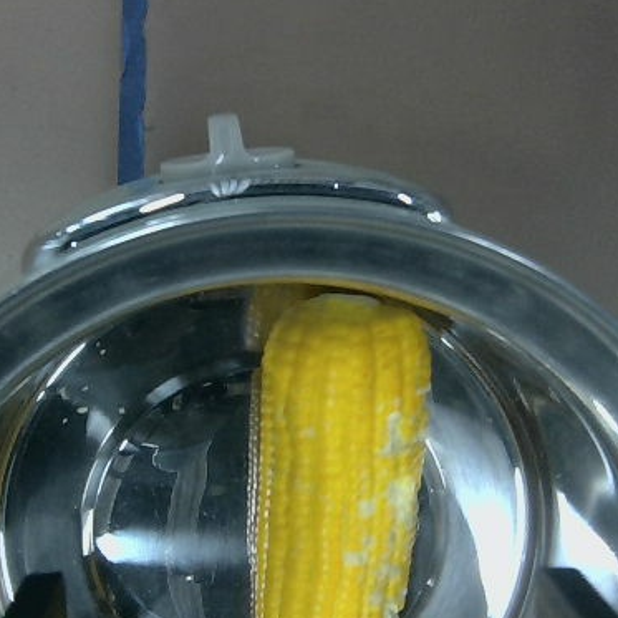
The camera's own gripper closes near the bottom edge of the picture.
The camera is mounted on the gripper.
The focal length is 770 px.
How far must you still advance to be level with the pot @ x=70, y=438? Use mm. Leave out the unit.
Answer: 107
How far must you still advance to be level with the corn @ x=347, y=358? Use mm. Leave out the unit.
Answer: 63
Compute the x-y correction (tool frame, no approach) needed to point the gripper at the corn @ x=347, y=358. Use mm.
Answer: right: 19, up: 38
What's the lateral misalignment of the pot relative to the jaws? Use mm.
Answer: left: 70
